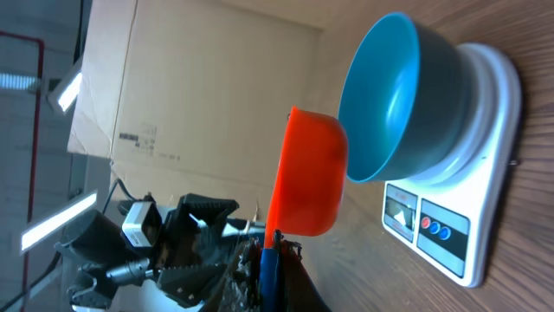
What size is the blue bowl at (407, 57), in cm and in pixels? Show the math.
Actual size ≈ 12.8 cm
Edge pixels: (379, 179), (427, 29)
Apparent size = √((427 − 379)² + (179 − 29)²) = 157 px
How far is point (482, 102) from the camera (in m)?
0.225
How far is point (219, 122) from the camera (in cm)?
104.0
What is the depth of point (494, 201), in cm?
22.9
